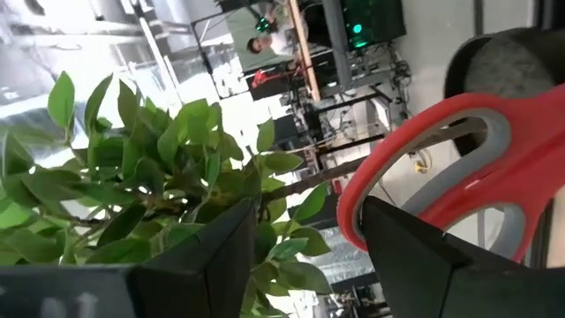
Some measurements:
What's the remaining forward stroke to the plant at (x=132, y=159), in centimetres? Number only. 5.9
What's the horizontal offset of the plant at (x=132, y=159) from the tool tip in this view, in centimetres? 9.8 to the left
